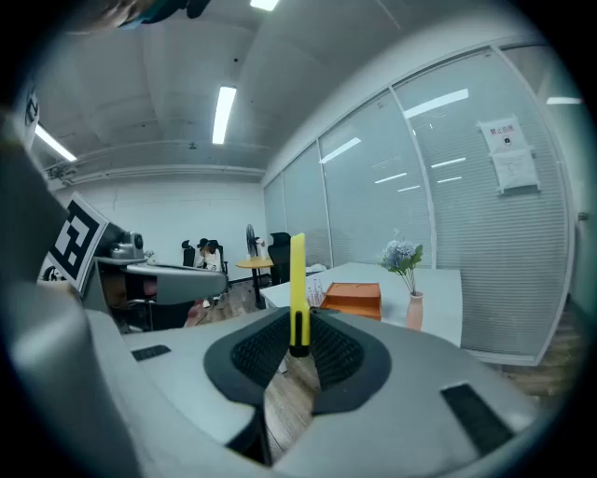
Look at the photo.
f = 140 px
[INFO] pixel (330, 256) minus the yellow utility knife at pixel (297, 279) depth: 1.65m
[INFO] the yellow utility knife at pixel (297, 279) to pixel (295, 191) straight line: 2.35m
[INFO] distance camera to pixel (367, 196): 1.27m
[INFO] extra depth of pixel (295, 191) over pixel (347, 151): 0.95m
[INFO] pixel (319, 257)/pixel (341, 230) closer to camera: pixel (341, 230)
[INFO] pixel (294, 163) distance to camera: 2.27m
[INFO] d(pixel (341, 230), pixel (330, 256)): 0.39m
